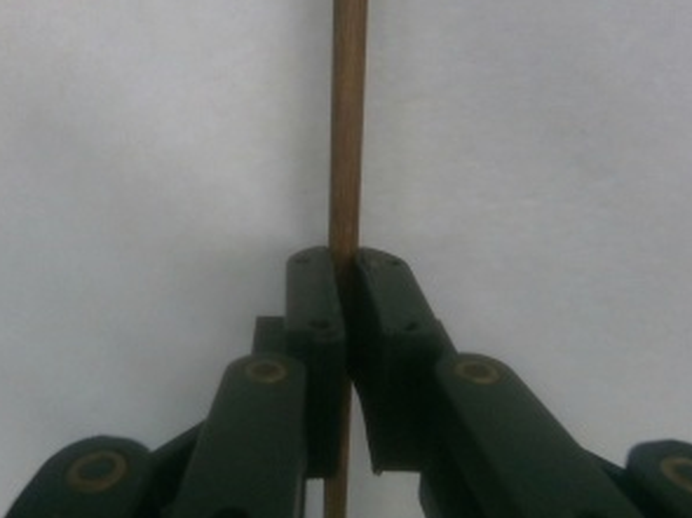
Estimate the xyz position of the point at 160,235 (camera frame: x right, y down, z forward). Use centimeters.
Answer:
(-4.3, -0.5, 11.4)

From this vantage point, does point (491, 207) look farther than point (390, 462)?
Yes

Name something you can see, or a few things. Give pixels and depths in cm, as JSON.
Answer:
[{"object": "thin brown wooden chopstick", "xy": [348, 101], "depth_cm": 8.3}]

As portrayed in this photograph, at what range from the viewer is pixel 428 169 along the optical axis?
0.119 meters

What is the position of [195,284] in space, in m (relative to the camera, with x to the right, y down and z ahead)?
(-0.035, 0.006, 0.117)

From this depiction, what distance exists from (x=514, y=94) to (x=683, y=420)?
3.79 inches

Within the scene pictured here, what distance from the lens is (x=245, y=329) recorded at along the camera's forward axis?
121 mm

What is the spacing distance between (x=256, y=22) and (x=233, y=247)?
0.050 meters

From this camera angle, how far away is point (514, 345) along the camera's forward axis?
131 mm

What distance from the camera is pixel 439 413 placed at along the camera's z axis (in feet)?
0.214

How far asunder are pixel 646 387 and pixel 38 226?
154mm

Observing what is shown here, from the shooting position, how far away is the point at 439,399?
0.065 meters

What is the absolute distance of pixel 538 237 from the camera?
0.414ft

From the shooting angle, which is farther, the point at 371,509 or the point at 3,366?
the point at 371,509

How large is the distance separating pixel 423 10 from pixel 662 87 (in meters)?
0.058

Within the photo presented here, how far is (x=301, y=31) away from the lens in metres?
0.109

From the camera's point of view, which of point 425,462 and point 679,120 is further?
point 679,120

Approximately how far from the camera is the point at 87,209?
0.110 m
